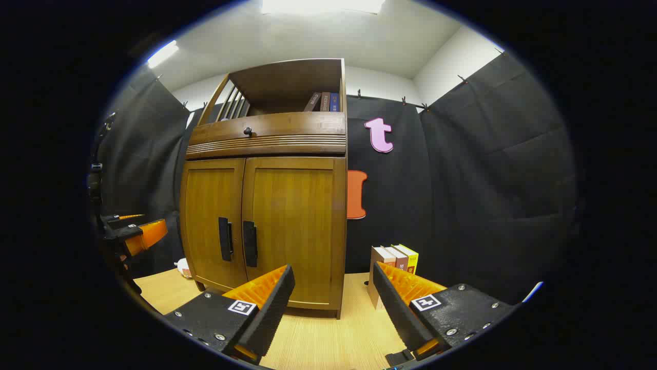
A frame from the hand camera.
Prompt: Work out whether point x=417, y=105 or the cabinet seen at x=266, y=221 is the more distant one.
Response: point x=417, y=105

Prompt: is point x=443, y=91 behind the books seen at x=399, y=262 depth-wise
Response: Yes.

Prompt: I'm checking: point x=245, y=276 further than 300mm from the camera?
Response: Yes.

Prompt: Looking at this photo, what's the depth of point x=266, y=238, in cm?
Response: 41.9

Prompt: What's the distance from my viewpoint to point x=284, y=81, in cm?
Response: 68.6

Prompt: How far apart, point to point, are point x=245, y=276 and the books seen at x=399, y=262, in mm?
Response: 497

